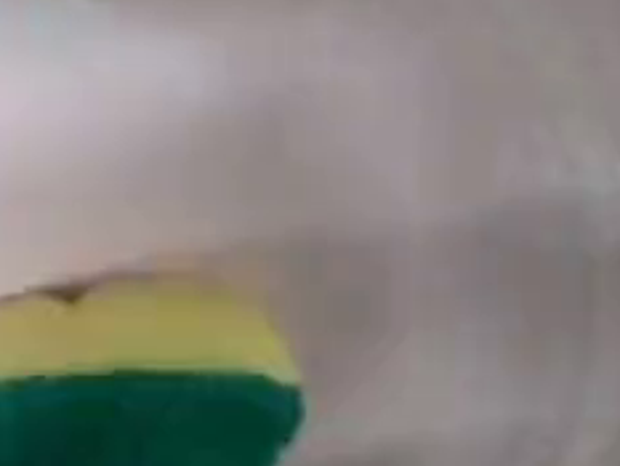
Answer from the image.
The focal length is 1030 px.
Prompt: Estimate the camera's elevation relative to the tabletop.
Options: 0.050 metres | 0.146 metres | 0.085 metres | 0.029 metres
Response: 0.146 metres

